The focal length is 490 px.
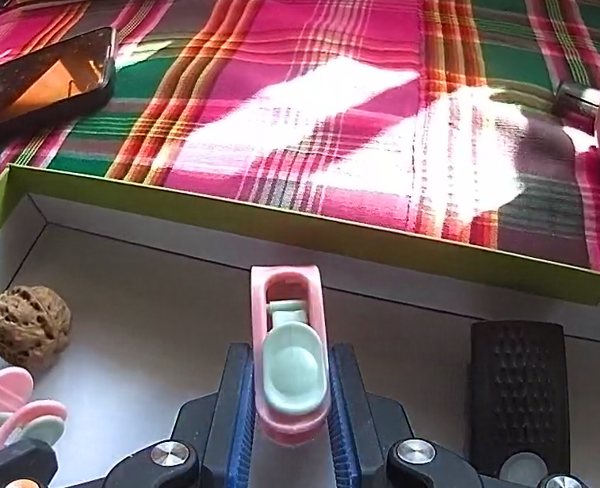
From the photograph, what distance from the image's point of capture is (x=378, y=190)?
177 millimetres

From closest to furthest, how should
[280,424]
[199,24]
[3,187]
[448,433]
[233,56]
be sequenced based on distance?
[280,424], [448,433], [3,187], [233,56], [199,24]

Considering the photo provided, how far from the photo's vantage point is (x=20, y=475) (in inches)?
3.87

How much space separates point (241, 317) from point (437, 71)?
0.496 feet

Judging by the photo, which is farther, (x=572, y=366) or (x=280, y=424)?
(x=572, y=366)

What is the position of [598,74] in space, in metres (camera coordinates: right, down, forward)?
(0.160, -0.090, 0.215)

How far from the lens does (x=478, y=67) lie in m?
0.220

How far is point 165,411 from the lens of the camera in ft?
0.444

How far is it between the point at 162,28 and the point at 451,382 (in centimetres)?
24.9

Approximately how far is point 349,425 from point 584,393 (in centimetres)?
8.5

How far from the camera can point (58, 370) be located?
0.474 ft

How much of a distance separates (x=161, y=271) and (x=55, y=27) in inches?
9.71

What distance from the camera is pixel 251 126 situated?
7.97 inches

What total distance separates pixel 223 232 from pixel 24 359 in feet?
0.242

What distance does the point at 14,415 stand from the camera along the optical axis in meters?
0.110

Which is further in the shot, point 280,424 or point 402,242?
point 402,242

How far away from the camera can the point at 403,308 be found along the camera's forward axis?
0.146 m

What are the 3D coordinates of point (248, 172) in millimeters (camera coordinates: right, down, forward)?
(-20, -28, 187)

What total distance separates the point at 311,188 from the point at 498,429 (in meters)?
0.109

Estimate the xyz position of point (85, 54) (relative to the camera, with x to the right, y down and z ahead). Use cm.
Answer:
(-11.9, -10.5, 23.8)

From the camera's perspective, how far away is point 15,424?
0.109 meters

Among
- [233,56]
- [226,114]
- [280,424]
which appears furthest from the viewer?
[233,56]
